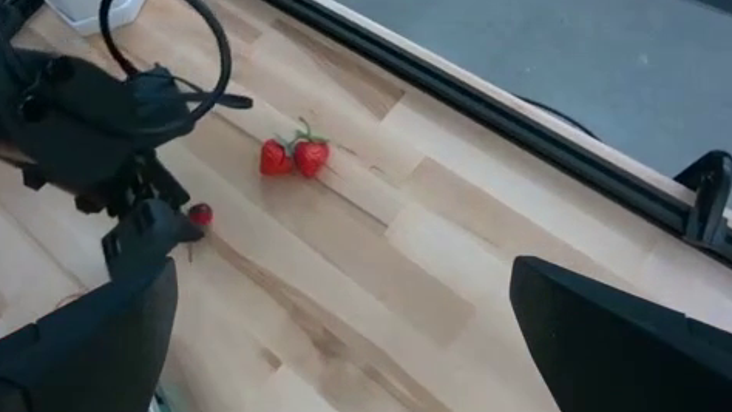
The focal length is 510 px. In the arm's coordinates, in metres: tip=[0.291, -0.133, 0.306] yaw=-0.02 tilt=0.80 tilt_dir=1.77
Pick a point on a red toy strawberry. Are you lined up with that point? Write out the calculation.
Red toy strawberry: pixel (311, 148)
Spot straight below the gripper: (410, 378)
Offset right in the image ≈ -0.073 m
Offset up in the image ≈ 0.192 m
Image right, in the arm's axes = (cos(yaw), sin(yaw)) = (cos(-0.02), sin(-0.02)) = (1.000, -0.020)
Image up, in the arm's axes = (-sin(yaw), cos(yaw)) = (0.020, 1.000)
Move = offset right × image right + offset up × image up = -0.073 × (1.000, -0.020) + 0.192 × (0.020, 1.000) = (-0.069, 0.193) m
Goal = tip + move = (0.291, -0.133) + (-0.069, 0.193) = (0.222, 0.060) m
Distance to move = √((-0.069)² + 0.193²) = 0.205 m
Lined up (within 0.02 m)? 0.205 ≥ 0.02, so no
